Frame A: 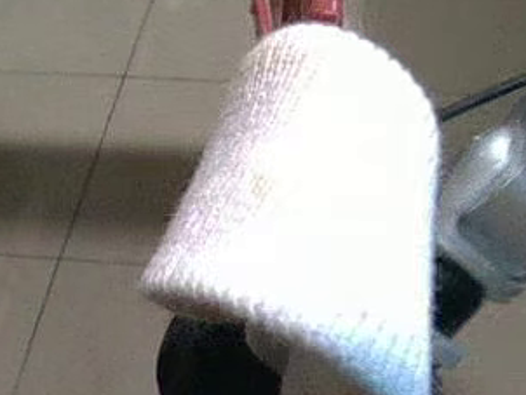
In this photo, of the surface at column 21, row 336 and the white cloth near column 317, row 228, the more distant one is the surface at column 21, row 336.
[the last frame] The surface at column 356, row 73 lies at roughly 0.064 m from the camera.
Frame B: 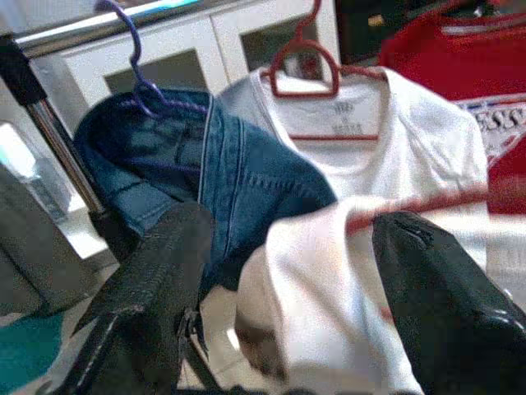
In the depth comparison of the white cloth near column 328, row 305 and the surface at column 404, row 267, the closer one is the surface at column 404, row 267.
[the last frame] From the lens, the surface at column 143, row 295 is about 0.063 m away.
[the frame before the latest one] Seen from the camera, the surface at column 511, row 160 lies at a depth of 0.293 m.
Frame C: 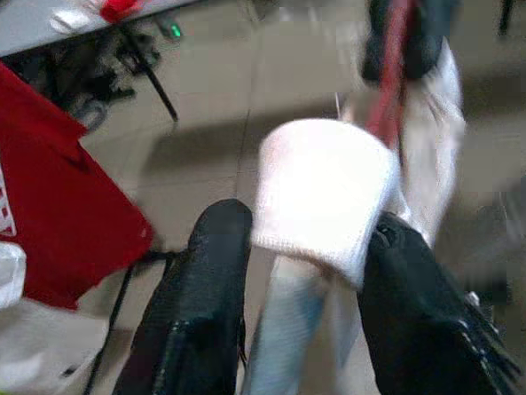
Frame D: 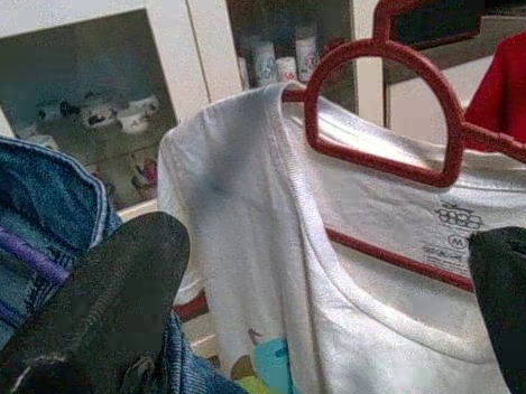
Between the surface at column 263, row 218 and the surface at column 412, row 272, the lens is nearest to the surface at column 412, row 272.
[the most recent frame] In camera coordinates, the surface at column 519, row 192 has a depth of 0.212 m.
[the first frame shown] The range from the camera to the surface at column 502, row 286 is 0.319 m.
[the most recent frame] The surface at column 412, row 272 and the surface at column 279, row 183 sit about 0.100 m from each other.
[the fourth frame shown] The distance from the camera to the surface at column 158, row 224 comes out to 0.093 m.
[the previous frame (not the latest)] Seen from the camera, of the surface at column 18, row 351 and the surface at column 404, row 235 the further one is the surface at column 18, row 351.
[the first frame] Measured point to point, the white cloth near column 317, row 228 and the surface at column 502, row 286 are 0.285 m apart.
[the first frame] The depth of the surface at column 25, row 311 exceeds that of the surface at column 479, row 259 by 0.835 m.
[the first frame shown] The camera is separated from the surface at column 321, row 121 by 0.061 m.
